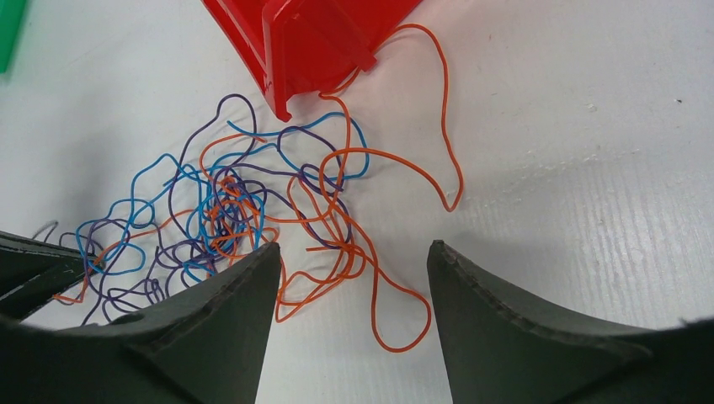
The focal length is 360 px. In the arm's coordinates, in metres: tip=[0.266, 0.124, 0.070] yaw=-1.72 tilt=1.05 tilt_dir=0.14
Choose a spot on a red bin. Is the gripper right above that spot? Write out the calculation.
Red bin: pixel (303, 41)
Going straight down, the gripper lands at: (402, 246)
Gap right in the image ~ -0.026 m
Gap up in the image ~ 0.096 m
Image right, in the arm's axes = (cos(yaw), sin(yaw)) = (cos(-1.72), sin(-1.72)) = (-0.149, -0.989)
Image up, in the arm's axes = (-sin(yaw), cos(yaw)) = (0.989, -0.149)
Move = gap right * image right + gap up * image up = -0.026 * (-0.149, -0.989) + 0.096 * (0.989, -0.149) = (0.099, 0.011) m
Goal = tip + move = (0.266, 0.124) + (0.099, 0.011) = (0.365, 0.135) m
Length of the move = sqrt(0.099**2 + 0.011**2) = 0.100 m
Lined up (within 0.02 m)? 0.100 >= 0.02, so no
